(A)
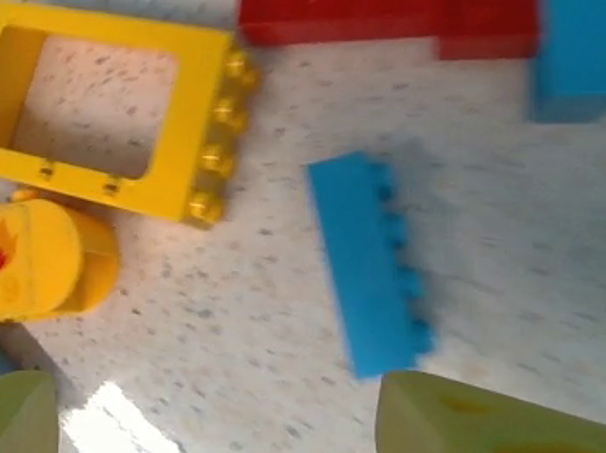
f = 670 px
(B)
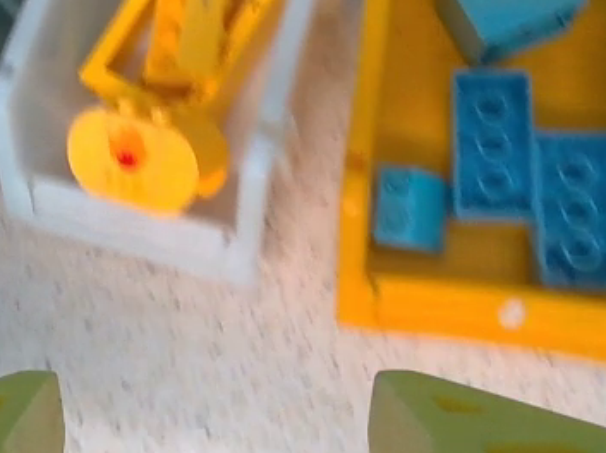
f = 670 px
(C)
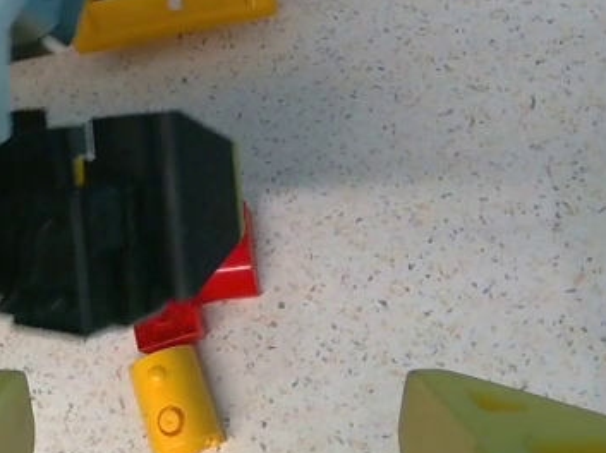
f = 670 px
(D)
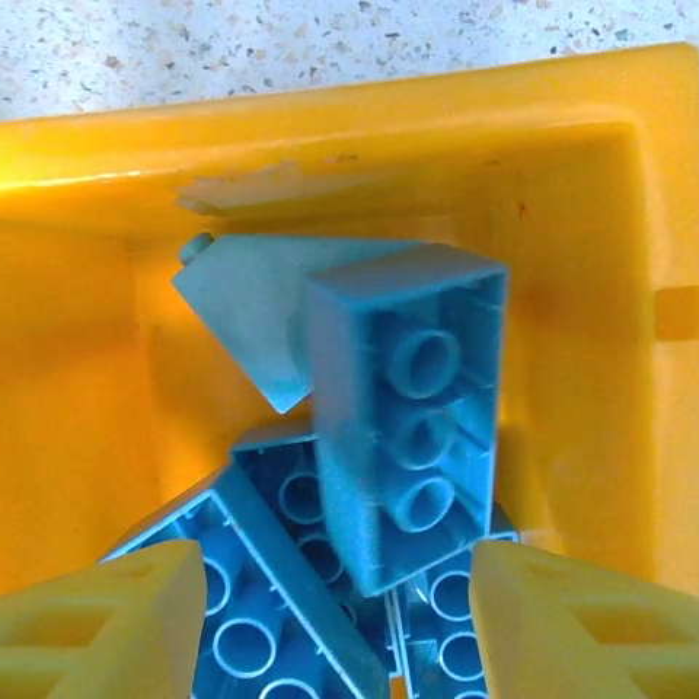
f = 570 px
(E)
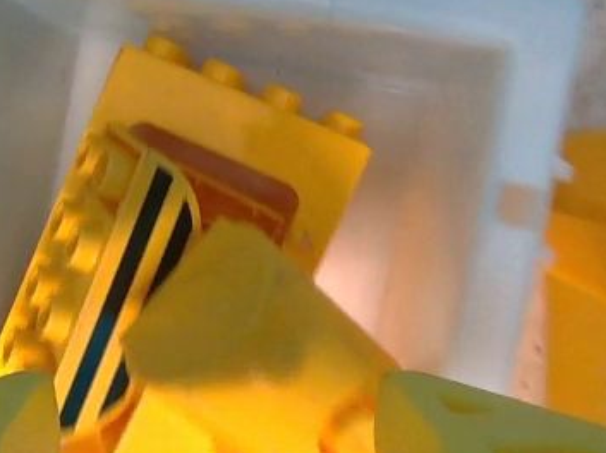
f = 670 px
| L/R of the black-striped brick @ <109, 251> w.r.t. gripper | Left. |
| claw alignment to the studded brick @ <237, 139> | Right: 0.6 cm / up: 0.6 cm. |
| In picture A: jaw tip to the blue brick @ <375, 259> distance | 10.9 cm. |
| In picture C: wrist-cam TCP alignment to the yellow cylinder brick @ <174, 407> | Left: 1.6 cm / down: 16.8 cm. |
